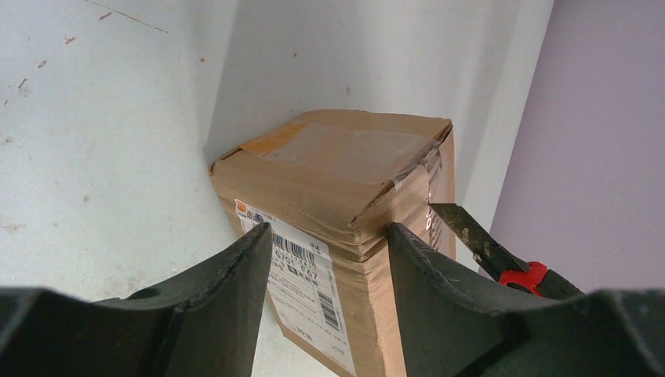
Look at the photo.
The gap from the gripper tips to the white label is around 56 mm.
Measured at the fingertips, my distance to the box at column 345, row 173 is 30 mm.
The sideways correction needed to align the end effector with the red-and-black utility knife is 84 mm right.
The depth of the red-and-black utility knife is 144 mm.
